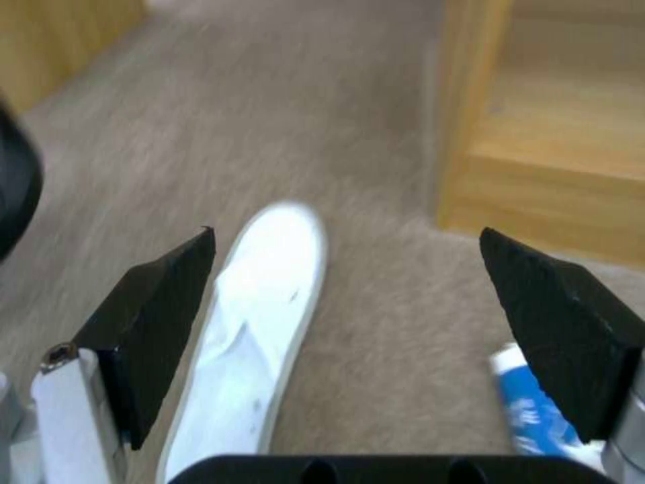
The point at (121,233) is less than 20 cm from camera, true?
No
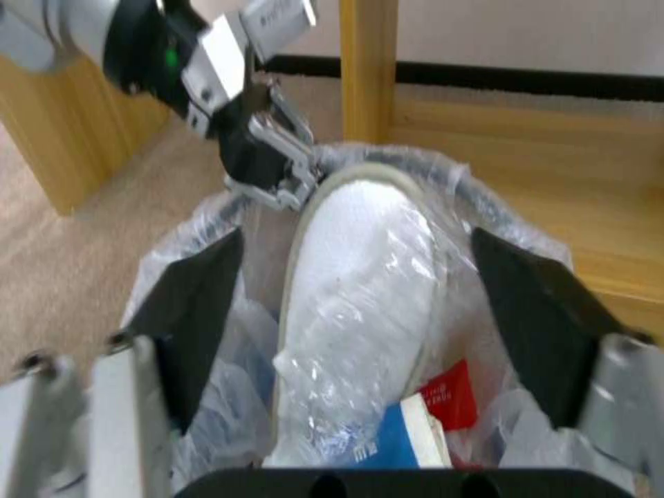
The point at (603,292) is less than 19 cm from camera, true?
No
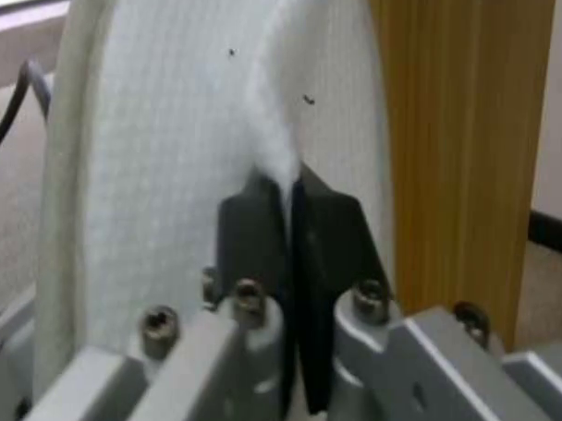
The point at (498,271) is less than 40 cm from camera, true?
No
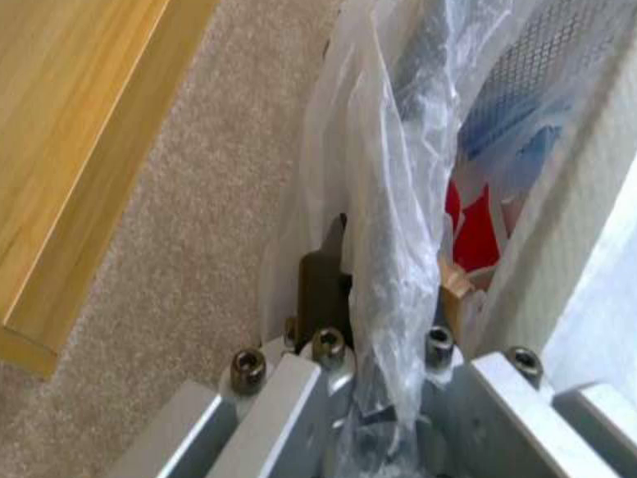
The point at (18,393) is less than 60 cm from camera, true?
Yes
